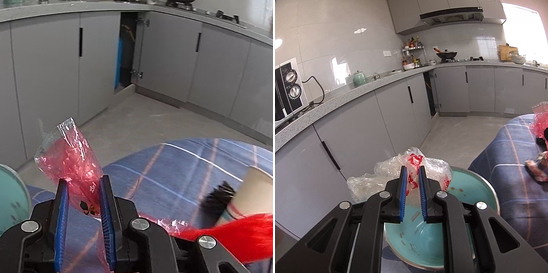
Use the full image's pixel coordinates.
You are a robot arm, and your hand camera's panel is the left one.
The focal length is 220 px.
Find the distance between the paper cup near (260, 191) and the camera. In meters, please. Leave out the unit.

0.212

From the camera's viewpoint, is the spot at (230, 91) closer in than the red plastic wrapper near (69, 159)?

No

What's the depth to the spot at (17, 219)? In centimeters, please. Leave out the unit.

34.3

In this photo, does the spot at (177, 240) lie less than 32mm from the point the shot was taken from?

No

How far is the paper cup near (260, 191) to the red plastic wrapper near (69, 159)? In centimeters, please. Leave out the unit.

20.4

